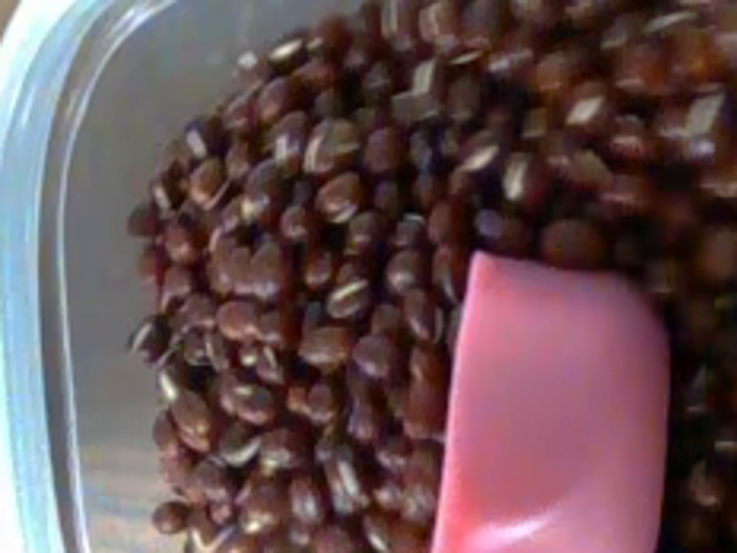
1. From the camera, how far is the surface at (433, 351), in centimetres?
12.8 cm
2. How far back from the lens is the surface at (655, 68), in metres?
0.109 m
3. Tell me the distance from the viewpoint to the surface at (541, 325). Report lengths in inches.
4.2 in
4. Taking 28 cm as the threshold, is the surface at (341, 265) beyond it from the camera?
no
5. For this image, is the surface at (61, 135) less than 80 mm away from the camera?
no
